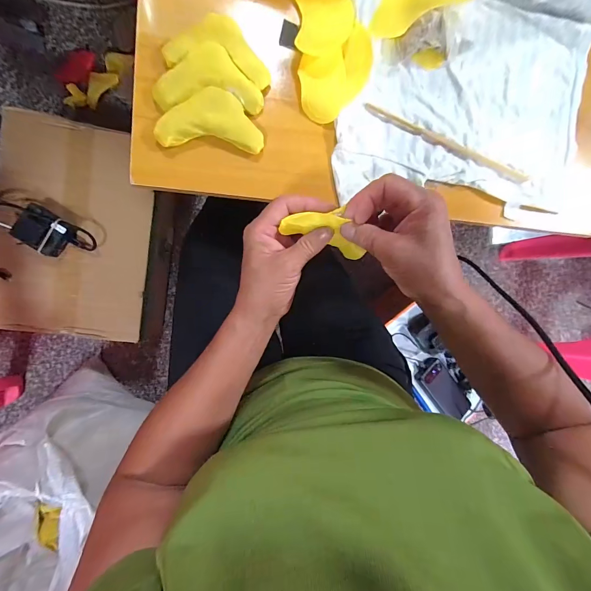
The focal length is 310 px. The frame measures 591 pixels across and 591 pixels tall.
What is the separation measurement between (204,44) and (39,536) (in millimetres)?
851

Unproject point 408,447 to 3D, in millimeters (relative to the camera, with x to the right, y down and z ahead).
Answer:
(83, 111, 227)

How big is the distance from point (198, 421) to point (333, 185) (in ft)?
0.956

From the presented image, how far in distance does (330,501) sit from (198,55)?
1.341 ft

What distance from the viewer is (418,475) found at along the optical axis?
8.19 inches

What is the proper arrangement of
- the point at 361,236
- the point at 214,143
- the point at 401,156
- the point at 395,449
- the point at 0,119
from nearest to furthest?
the point at 395,449, the point at 361,236, the point at 214,143, the point at 401,156, the point at 0,119

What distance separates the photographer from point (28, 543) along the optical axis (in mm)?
574

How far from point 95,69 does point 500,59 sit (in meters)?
0.917

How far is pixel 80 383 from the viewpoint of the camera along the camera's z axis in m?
0.769

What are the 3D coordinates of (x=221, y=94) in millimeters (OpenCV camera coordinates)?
(-77, -209, 322)

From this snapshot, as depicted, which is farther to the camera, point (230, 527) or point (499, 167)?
point (499, 167)

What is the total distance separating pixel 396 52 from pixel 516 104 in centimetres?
17.0

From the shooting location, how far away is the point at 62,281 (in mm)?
610

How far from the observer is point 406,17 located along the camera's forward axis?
1.160 ft

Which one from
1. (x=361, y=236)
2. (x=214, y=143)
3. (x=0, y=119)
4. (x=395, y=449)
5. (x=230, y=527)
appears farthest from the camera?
(x=0, y=119)

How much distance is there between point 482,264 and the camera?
941 millimetres

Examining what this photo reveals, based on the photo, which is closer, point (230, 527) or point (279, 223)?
point (230, 527)

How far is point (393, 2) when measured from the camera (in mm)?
353

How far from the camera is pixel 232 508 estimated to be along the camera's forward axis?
183 millimetres

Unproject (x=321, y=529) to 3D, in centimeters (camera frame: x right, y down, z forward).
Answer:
(1.5, 13.2, 17.4)

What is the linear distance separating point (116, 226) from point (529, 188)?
0.698 m

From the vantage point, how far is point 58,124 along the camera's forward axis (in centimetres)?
59.4

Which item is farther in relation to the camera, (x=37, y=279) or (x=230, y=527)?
(x=37, y=279)
